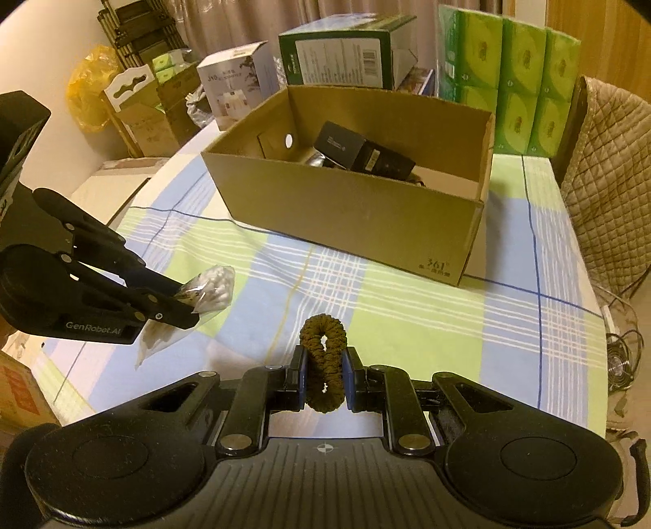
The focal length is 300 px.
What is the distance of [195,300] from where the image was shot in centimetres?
19.9

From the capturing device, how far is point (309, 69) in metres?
0.445

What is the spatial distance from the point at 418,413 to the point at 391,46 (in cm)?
50.3

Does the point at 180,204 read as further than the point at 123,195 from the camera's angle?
No

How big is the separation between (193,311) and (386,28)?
1.572 ft

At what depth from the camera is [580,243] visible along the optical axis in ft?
1.851

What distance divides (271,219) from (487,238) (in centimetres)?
28.9

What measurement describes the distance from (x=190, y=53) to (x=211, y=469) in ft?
5.610

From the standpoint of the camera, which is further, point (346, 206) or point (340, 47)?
point (340, 47)

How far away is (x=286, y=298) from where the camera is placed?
354 millimetres

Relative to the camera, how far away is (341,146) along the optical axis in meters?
0.351

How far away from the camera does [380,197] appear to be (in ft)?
0.900

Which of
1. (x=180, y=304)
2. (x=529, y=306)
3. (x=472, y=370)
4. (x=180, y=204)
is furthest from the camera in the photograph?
(x=180, y=204)

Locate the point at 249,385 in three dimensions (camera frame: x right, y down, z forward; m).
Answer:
(-0.022, 0.030, 0.083)

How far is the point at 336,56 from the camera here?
40.6 centimetres

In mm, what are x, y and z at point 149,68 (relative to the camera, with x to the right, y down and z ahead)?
(-948, -1149, 1133)

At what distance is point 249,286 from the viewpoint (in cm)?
37.1

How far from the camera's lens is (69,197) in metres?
1.240

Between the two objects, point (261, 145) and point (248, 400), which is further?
point (261, 145)

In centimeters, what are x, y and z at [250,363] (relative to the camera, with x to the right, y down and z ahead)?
(-8.0, 8.8, 31.2)

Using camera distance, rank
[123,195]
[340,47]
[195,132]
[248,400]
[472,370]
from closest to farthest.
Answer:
[248,400], [472,370], [340,47], [123,195], [195,132]

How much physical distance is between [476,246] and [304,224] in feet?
0.728

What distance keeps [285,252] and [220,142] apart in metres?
0.175
